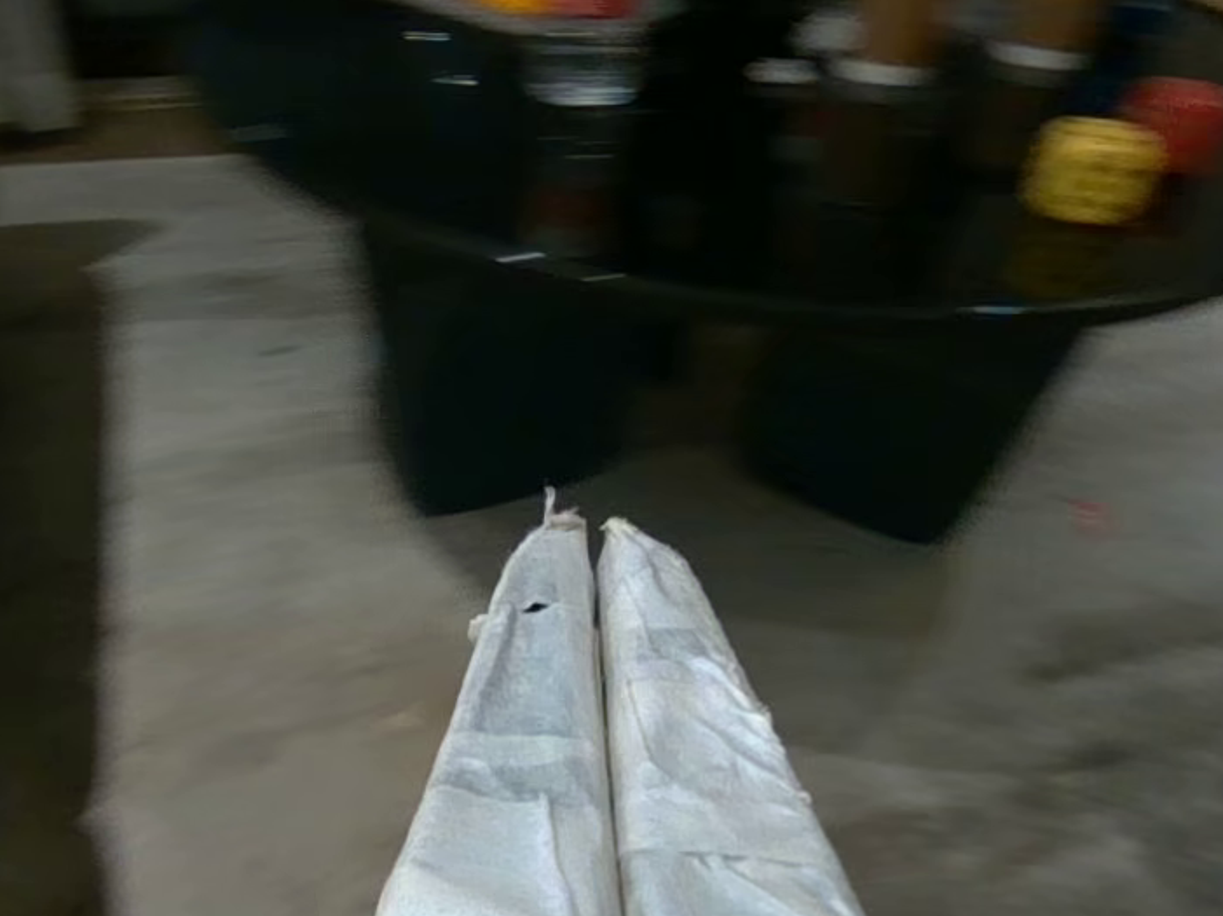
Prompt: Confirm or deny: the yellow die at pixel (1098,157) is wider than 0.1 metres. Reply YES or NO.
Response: NO

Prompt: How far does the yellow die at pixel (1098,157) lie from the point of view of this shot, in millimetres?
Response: 685 millimetres

